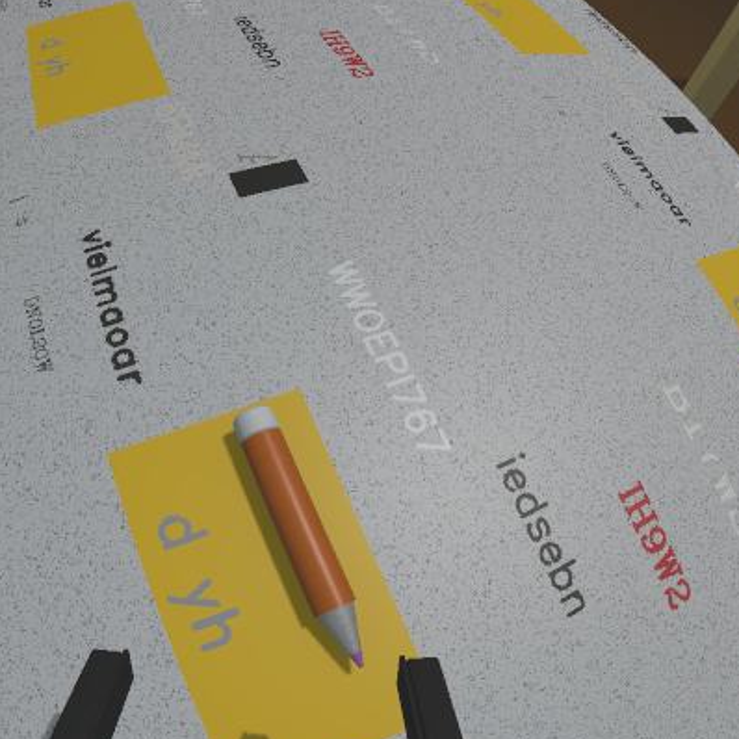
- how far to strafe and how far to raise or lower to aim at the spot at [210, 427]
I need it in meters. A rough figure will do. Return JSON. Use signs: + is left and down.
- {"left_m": 0.03, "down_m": -0.02}
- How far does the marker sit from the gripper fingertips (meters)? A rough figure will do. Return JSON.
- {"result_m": 0.09}
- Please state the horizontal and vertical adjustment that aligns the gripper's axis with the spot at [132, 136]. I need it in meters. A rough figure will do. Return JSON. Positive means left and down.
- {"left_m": 0.09, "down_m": -0.17}
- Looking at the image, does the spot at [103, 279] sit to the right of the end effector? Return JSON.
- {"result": false}
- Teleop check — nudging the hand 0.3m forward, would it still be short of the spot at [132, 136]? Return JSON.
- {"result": false}
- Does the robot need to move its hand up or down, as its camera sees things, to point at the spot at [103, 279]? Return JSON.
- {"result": "up"}
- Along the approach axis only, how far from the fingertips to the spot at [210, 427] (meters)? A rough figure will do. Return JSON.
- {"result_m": 0.13}
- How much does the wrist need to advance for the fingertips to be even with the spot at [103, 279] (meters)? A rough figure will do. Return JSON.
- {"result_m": 0.17}
